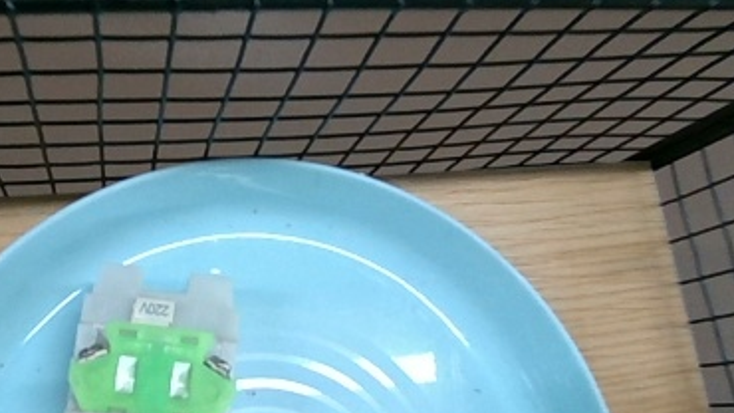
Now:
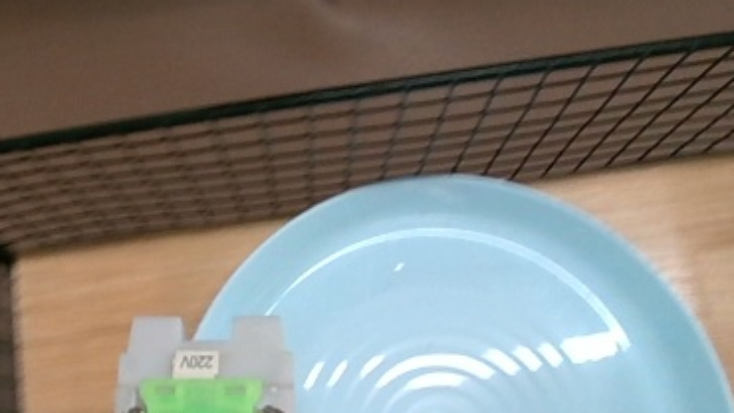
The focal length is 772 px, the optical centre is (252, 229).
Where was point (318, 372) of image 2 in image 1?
out of view
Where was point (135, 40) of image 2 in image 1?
out of view
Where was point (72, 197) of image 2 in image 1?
out of view
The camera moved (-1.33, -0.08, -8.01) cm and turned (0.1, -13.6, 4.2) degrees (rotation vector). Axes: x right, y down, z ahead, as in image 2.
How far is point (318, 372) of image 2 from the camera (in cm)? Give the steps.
In image 1: out of view, so can't triangulate
Estimated depth ≈ 27.3 cm
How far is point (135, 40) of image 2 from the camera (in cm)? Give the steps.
In image 1: out of view, so can't triangulate
Estimated depth ≈ 48.8 cm
